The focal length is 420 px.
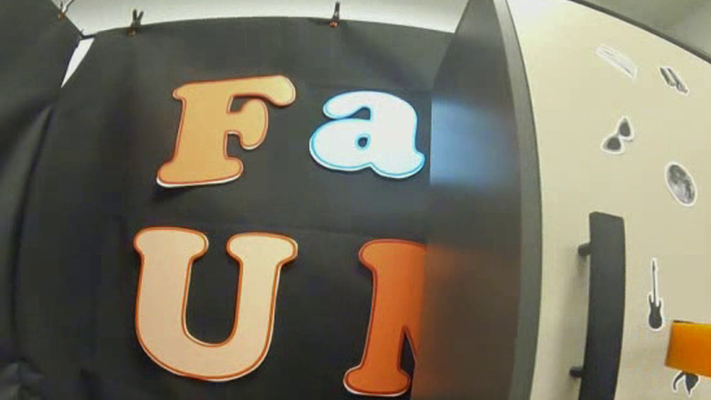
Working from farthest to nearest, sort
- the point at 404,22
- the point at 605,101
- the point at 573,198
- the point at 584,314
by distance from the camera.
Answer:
1. the point at 404,22
2. the point at 605,101
3. the point at 573,198
4. the point at 584,314

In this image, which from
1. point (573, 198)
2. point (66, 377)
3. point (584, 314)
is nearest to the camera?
point (584, 314)

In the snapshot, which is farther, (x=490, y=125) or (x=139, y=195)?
(x=139, y=195)

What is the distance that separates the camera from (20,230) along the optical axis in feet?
2.15

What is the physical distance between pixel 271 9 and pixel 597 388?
3.791 ft

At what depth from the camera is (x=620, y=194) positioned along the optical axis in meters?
0.29

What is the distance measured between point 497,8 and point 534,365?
1.238 feet

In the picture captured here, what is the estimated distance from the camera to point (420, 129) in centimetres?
83.9

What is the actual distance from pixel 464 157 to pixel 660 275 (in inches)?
10.13

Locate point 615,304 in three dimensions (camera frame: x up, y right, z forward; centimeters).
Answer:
(-6.5, 16.9, 22.2)

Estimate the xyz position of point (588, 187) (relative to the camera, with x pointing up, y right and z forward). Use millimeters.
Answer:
(21, 180, 289)

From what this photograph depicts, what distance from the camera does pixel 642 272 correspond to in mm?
263

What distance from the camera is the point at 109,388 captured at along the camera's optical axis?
612 mm

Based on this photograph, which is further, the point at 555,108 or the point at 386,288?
the point at 386,288

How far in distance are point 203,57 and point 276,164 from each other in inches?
16.17

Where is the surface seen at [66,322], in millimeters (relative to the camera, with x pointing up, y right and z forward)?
(-242, -571, 641)

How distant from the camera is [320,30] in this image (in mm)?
973

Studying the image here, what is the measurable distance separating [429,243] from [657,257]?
34.7cm

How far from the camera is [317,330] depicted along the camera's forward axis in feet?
2.12

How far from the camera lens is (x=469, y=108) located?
45.6 cm

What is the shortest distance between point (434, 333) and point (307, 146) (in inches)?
19.42

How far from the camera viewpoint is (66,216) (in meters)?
0.72

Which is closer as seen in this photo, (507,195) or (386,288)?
(507,195)
